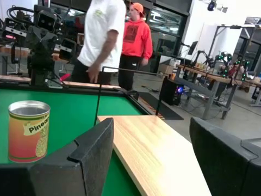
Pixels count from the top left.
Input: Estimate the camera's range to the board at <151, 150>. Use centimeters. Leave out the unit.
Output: 36.6
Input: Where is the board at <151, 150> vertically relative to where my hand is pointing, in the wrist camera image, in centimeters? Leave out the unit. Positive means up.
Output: -17.5
